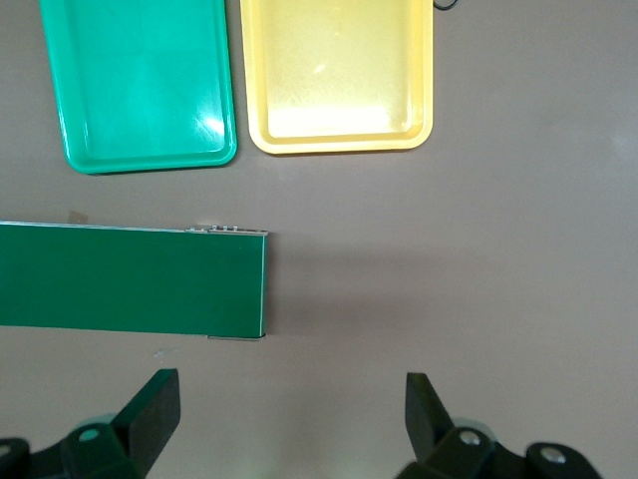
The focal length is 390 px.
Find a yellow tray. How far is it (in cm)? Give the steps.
Location: (340, 69)
Edge pixels: (246, 76), (432, 76)
Size in the image = 432 − 246 = 186 px
Actual size ≈ 26.4 cm
Distance from the camera = focal length × actual size ÷ size in the image = 390 × 26.4 ÷ 186 = 55.4 cm
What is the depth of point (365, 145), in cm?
56.1
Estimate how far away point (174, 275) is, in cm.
54.4
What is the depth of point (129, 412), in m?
0.117
